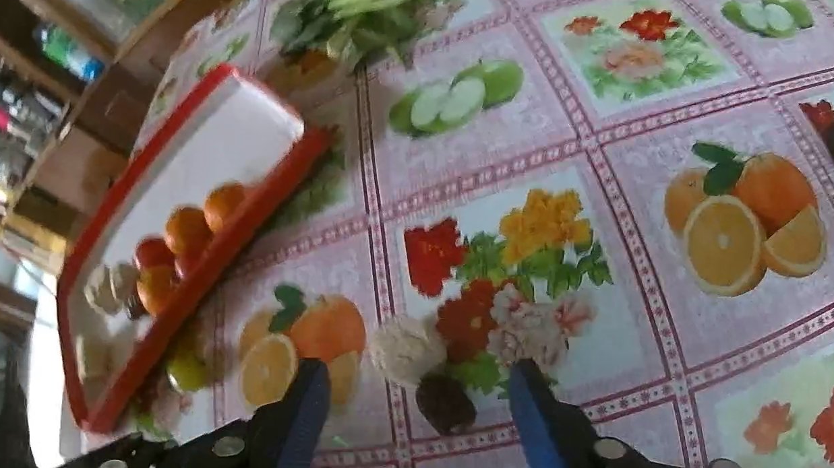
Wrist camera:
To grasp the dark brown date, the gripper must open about 28 mm.
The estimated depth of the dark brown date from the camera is 158 mm.
